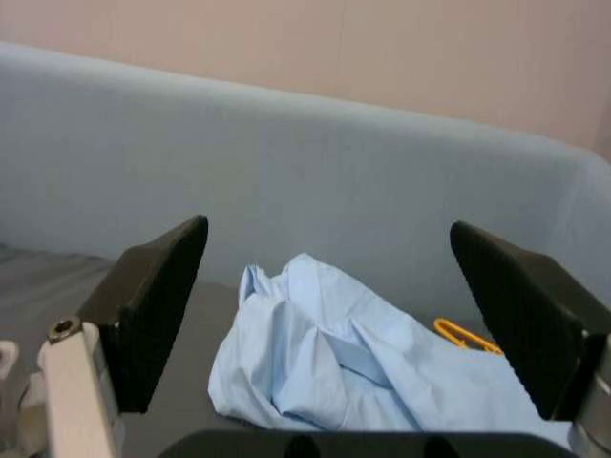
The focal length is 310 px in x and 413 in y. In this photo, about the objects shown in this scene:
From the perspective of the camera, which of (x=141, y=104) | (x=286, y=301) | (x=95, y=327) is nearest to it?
(x=95, y=327)

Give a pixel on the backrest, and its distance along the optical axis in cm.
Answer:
(286,162), 74.9 cm

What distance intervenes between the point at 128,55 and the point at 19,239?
0.459 metres

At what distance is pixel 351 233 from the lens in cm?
78.2

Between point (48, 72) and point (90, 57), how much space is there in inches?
5.04

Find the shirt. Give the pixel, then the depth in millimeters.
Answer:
[325,358], 468 millimeters

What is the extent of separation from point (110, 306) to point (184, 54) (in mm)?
871

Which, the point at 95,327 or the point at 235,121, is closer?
the point at 95,327

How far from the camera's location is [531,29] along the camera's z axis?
782 millimetres

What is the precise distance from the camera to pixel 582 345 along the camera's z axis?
7.6 centimetres

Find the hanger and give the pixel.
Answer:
(465,334)

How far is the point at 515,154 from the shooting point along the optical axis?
736 millimetres

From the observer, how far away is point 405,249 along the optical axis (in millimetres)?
788

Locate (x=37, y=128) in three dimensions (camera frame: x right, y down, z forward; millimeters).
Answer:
(-638, -187, 749)

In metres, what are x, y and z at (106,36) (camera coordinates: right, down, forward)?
(-0.518, -0.387, 0.820)

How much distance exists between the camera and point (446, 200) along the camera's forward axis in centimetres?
75.8

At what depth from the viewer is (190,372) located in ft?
1.671

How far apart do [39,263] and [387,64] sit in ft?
2.962

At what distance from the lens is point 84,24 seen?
0.814 metres

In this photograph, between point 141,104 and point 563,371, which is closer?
point 563,371
